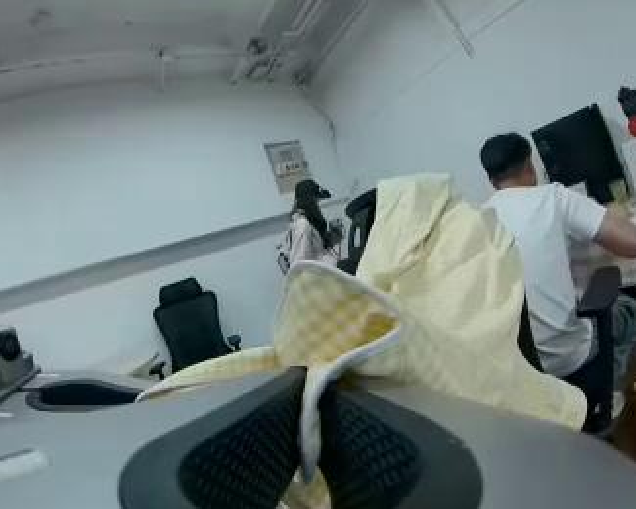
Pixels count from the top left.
Please report the distance between the lens and the spot at pixel <239, 69>. 2.61m
camera to the spot at pixel <335, 53> distance pls 2.84m
From the camera's point of view, is the spot at pixel <554, 312> or the spot at pixel <237, 8> farther away? the spot at pixel <237, 8>
Find the distance between the spot at pixel <259, 335> and the camera. 2.69m
Guess how far the spot at pixel <337, 6> is from the lens. 2.46m
camera to the spot at pixel <251, 230> distance pls 2.77m
